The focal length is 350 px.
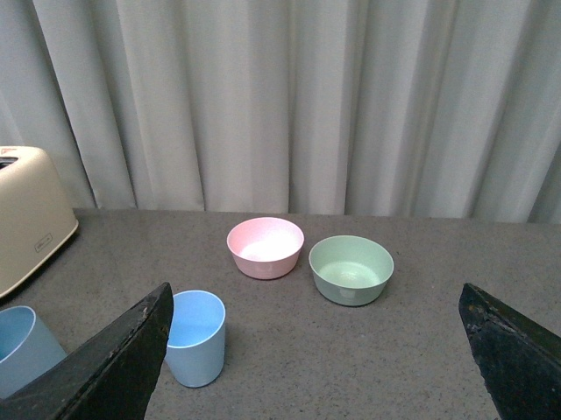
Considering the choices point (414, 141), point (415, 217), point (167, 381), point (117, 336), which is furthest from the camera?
point (415, 217)

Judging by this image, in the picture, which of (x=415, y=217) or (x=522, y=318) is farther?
(x=415, y=217)

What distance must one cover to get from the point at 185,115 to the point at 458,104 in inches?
18.94

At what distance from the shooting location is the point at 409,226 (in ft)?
2.199

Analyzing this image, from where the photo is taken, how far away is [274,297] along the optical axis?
50.2 cm

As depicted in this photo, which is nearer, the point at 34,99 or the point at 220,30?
the point at 220,30

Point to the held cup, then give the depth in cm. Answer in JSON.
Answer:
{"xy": [22, 348], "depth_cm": 31.7}

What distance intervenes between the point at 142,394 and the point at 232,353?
360mm

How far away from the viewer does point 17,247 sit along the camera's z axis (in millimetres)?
500

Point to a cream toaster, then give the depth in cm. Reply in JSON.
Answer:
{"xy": [26, 214], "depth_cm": 51.9}

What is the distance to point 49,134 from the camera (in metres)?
0.635

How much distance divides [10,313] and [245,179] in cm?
41.6

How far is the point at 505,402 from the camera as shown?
0.270 ft

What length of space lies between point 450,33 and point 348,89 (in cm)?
18.7

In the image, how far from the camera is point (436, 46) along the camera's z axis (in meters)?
0.570

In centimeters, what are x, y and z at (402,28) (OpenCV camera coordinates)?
(19.2, -29.3, 54.5)

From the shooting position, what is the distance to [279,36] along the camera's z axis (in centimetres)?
54.4

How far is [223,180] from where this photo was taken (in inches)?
27.07

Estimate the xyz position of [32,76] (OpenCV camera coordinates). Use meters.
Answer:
(-0.418, -0.232, 0.582)
